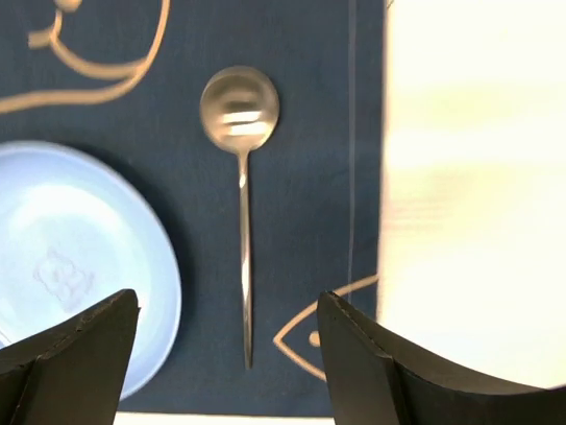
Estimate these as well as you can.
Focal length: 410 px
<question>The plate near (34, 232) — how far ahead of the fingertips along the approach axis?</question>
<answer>approximately 124mm</answer>
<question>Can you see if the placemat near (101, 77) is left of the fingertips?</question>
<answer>yes</answer>
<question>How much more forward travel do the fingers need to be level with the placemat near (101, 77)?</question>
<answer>approximately 182mm</answer>
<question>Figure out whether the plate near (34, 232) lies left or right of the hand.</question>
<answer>left</answer>
